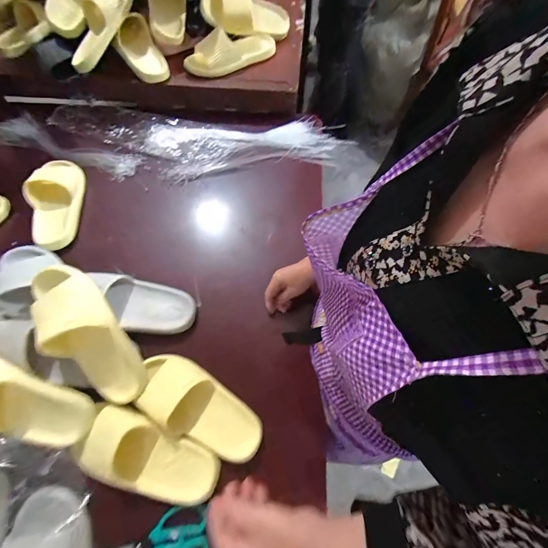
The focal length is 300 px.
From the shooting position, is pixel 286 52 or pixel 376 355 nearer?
pixel 376 355

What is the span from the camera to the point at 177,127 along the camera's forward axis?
0.814 meters

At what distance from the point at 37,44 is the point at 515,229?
114.5cm

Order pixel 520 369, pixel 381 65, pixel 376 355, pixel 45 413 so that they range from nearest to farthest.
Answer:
pixel 520 369 < pixel 376 355 < pixel 45 413 < pixel 381 65

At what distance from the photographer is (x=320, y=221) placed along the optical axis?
0.311 m

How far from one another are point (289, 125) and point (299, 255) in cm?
35.7

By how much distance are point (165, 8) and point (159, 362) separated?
0.955 m

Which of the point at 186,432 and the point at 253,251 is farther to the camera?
the point at 253,251

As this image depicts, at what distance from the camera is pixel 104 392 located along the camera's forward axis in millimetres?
500

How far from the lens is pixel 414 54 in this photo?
1517mm

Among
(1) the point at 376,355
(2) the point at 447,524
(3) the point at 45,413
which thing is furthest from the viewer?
(3) the point at 45,413

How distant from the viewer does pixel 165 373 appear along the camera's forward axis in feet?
1.765

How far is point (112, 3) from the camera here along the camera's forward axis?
727 millimetres

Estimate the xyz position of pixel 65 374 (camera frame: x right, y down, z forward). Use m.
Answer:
(-0.361, 0.173, 0.516)

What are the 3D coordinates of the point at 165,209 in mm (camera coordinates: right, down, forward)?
(-260, -155, 718)

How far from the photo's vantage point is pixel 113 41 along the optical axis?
28.68 inches

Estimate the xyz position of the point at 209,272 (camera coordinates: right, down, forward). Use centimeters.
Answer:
(-16.4, -0.3, 76.0)

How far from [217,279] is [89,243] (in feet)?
0.966

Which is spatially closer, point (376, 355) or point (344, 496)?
point (376, 355)

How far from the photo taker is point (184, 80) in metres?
0.789

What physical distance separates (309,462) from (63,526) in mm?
501

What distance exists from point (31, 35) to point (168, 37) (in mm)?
356

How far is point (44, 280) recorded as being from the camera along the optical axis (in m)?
0.490
